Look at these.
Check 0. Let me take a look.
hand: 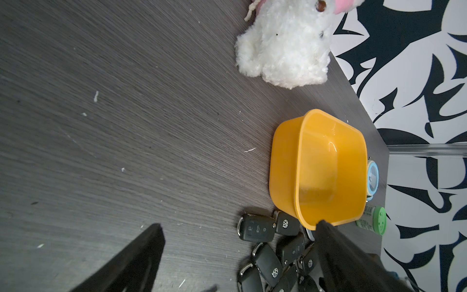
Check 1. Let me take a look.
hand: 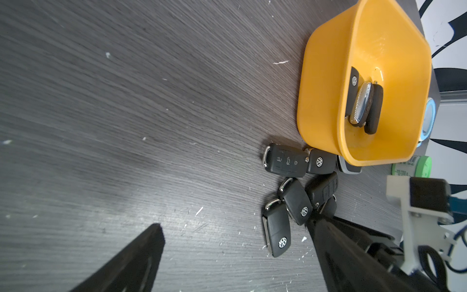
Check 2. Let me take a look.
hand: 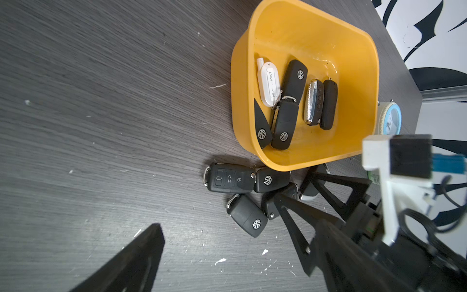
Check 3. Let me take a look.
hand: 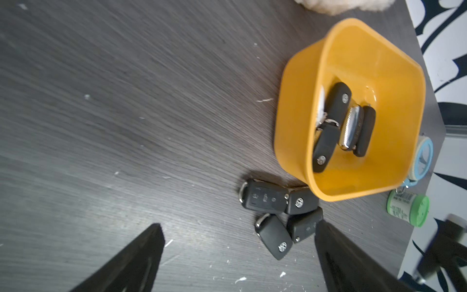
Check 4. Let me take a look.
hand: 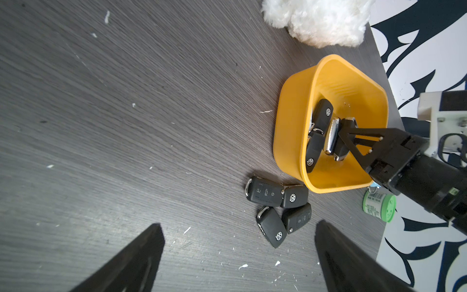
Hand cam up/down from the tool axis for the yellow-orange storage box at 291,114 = up
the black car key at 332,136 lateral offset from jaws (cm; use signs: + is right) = 17.3
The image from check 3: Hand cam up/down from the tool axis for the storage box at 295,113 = up
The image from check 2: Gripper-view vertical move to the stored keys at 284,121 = up
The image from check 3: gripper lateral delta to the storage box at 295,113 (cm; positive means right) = 5.7
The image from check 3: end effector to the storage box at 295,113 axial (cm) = 9.3
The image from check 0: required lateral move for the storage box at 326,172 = right
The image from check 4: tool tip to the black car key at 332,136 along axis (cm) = 20.7
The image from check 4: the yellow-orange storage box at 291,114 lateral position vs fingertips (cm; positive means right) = 6.9
